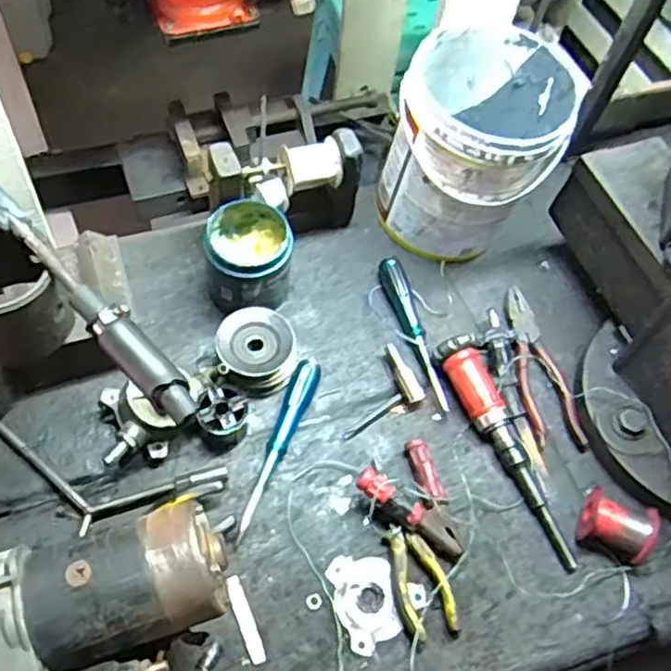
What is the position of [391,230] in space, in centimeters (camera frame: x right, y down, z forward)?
(6.6, -12.7, 83.6)

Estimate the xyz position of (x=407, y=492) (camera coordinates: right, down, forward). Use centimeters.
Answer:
(6.7, 14.9, 66.3)

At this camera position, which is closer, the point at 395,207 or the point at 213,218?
the point at 213,218

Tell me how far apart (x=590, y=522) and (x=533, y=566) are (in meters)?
0.068

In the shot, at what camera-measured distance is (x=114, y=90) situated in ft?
7.714

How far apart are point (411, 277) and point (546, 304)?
16.6 cm

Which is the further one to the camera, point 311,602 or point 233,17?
point 233,17

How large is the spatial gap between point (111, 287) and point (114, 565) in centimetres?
32.2

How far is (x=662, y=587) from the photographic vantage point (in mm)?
670

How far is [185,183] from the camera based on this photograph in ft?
3.469

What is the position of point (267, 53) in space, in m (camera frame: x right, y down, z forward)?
(-0.227, -0.930, 2.259)

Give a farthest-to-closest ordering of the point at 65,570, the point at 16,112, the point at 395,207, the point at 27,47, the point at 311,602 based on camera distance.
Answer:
the point at 27,47 → the point at 16,112 → the point at 395,207 → the point at 311,602 → the point at 65,570

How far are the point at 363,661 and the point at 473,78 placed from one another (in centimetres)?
62.3

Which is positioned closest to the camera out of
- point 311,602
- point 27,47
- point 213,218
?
point 311,602

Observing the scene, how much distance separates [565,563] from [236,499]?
1.046 feet

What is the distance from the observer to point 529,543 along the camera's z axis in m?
0.680

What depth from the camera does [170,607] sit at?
1.406ft

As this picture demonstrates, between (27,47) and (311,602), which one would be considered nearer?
(311,602)

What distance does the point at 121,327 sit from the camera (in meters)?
0.484

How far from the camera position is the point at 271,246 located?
0.757m

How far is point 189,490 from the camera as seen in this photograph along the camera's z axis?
0.650 meters

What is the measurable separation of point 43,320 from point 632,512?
1.864 feet

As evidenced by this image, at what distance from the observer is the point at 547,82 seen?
2.439 ft
